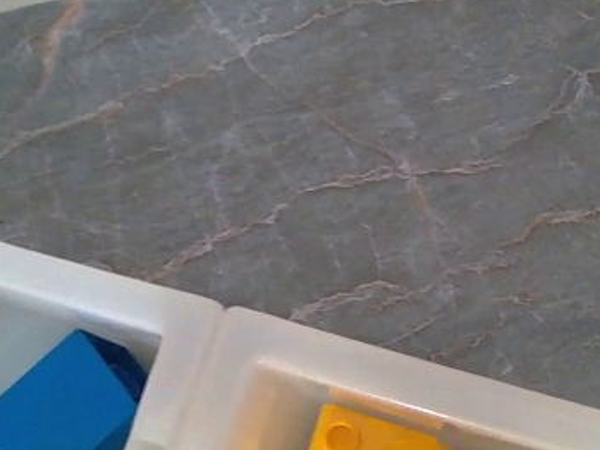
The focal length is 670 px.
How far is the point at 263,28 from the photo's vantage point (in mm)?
265

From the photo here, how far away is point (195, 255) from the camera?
0.773ft

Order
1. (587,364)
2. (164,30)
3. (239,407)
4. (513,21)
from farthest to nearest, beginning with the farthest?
1. (164,30)
2. (513,21)
3. (587,364)
4. (239,407)

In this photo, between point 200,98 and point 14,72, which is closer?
point 200,98

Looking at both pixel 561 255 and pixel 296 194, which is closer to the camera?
pixel 561 255

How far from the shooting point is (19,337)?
0.22 metres

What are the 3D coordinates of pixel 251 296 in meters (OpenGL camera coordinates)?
(-0.016, -0.024, -0.226)

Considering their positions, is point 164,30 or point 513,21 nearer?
point 513,21

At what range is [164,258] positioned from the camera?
23.8 cm

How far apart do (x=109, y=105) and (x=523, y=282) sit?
0.17 meters

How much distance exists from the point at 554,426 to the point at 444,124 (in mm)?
135

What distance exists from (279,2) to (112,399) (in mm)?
164

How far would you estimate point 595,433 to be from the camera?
0.390 ft

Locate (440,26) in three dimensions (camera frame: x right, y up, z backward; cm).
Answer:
(5.2, 7.3, -25.0)

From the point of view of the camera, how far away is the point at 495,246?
0.709 feet

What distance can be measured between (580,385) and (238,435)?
11.5cm

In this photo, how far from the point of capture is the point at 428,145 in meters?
0.23

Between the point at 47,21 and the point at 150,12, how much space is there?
4.5cm

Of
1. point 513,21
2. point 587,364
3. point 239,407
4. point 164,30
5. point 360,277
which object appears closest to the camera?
point 239,407

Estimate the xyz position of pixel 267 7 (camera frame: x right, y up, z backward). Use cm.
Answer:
(-1.2, 8.5, -26.8)

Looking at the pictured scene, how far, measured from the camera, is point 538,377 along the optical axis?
0.20 metres

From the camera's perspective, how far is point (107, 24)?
280mm

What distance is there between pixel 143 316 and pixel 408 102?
13.5 centimetres
